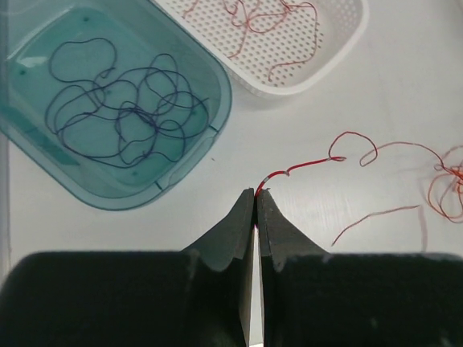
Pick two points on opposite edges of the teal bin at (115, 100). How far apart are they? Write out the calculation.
True size ~ 25.4 cm
Opposite edges: (24, 152), (154, 5)
Size in the image = sqrt((154 - 24)**2 + (152 - 5)**2) = 196 px
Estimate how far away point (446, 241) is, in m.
0.497
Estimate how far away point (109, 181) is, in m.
0.458
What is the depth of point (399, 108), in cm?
53.4
